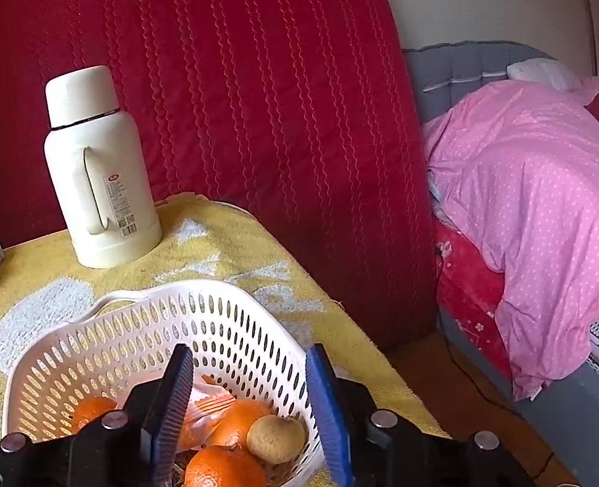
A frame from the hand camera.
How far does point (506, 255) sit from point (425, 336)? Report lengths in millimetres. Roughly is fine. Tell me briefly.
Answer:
My estimate is 511 millimetres.
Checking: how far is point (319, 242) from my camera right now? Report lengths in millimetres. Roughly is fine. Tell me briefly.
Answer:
Point (319, 242) sits about 1027 millimetres away.
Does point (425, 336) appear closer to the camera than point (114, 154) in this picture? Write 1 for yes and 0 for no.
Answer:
0
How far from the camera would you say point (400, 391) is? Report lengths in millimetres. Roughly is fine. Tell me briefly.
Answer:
The camera is 232 millimetres from point (400, 391).
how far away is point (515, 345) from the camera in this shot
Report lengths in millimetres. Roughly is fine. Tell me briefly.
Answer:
819 millimetres, roughly.
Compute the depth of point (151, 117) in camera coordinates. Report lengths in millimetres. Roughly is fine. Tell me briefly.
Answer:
Estimated at 819 millimetres.
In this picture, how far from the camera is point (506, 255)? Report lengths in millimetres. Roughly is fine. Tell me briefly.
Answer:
About 863 millimetres.
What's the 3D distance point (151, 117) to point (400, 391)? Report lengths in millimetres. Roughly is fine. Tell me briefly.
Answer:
About 865 millimetres, straight-line.
